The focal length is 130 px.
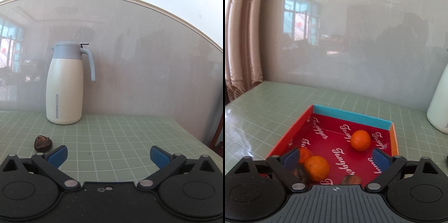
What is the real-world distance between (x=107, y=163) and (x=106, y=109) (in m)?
0.305

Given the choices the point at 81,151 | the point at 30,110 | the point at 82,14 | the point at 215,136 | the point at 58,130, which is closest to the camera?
the point at 81,151

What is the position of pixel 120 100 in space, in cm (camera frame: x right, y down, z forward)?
(3.7, -4.7, 54.2)

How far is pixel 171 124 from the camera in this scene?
1.786 ft

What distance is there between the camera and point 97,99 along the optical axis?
518 millimetres

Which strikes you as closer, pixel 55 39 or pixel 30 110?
pixel 55 39

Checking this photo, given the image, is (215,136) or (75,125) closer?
(75,125)

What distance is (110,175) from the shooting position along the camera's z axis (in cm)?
22.9

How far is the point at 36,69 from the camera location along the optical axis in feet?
1.406

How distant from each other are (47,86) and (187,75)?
0.653 m

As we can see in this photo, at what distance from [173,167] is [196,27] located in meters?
0.832

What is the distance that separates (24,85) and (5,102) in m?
0.134

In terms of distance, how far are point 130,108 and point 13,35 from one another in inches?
24.65

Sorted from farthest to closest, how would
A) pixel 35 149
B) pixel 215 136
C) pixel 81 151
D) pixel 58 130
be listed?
1. pixel 215 136
2. pixel 58 130
3. pixel 81 151
4. pixel 35 149

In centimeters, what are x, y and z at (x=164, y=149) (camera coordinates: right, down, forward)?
(15.5, 10.9, 33.9)

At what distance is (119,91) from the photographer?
53.0cm

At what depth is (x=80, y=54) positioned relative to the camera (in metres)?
0.368

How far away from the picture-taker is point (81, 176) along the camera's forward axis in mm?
214

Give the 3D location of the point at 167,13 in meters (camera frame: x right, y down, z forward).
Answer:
(0.278, -0.487, 0.450)

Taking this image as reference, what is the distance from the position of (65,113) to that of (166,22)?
0.606m

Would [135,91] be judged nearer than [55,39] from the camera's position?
No

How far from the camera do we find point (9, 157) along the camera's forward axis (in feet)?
0.216

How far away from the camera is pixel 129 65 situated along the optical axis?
0.503m
